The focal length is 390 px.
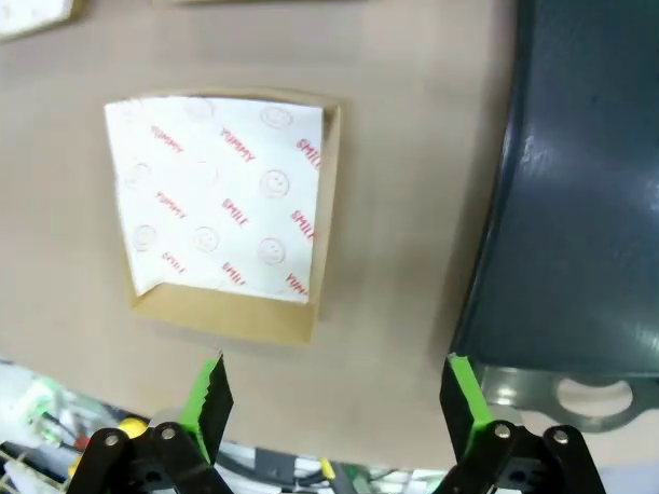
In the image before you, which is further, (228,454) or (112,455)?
(228,454)

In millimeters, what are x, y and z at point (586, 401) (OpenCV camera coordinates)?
(209, 124, 252)

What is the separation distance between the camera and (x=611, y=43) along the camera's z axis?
0.565ft

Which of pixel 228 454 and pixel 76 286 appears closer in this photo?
pixel 76 286

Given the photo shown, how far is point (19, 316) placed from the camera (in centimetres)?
30.6

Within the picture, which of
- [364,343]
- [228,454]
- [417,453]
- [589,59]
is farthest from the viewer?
[228,454]

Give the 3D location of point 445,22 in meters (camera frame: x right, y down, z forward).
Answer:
(0.066, -0.129, 0.192)

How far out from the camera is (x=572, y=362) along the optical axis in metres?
0.25

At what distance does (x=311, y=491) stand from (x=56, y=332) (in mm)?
450

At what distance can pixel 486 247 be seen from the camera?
0.20 metres

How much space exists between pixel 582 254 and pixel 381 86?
16.6 centimetres

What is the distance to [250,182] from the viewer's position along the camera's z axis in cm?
23.6

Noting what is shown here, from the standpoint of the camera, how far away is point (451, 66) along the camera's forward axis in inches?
7.89

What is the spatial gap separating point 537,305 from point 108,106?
0.30 m

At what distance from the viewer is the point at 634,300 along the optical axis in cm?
22.4

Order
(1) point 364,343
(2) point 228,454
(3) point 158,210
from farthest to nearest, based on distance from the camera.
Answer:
(2) point 228,454 > (1) point 364,343 > (3) point 158,210

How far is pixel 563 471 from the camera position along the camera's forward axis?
69 millimetres

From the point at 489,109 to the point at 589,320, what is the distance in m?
0.16

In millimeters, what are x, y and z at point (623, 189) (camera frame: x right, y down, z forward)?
(190, -39, 201)

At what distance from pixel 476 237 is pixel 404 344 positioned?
0.09m

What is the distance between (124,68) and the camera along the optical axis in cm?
21.9

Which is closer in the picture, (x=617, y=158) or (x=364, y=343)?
(x=617, y=158)

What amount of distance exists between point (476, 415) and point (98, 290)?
0.963 ft
